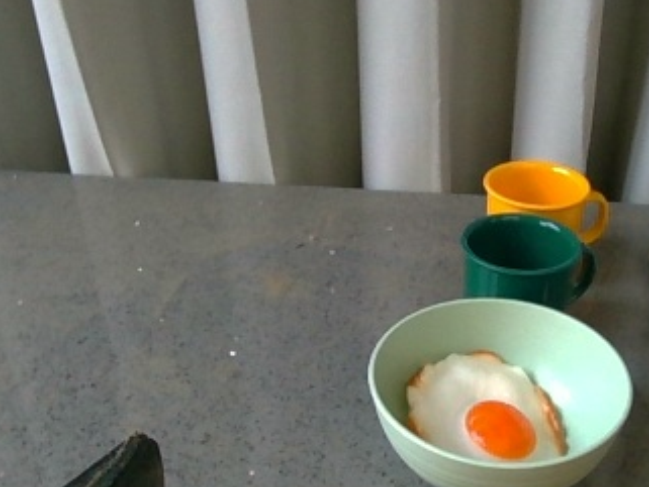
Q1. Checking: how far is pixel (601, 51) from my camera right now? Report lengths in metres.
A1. 0.634 m

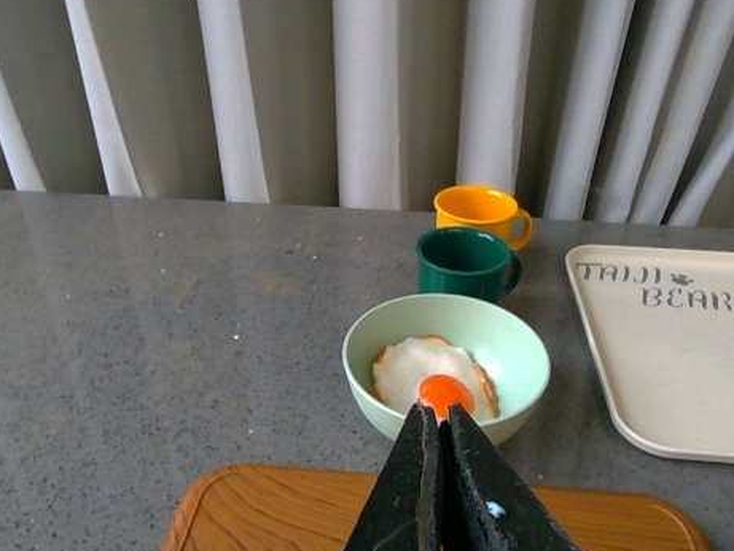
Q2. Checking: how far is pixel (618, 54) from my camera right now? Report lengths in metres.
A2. 0.585 m

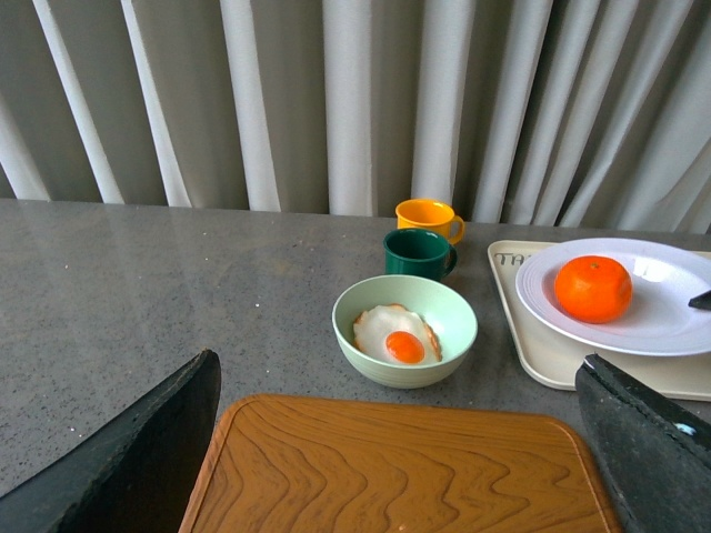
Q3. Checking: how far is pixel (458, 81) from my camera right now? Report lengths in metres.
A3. 0.565 m

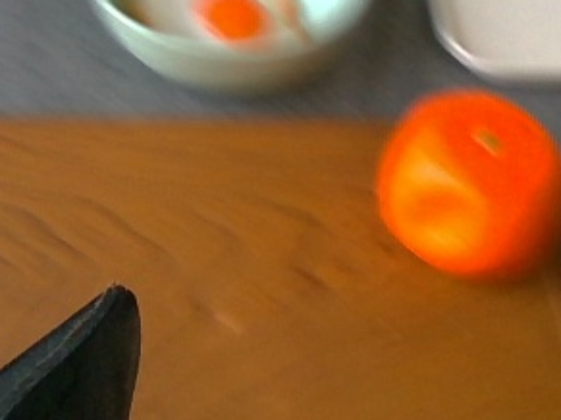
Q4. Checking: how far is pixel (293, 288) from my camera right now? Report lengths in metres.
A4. 0.309 m

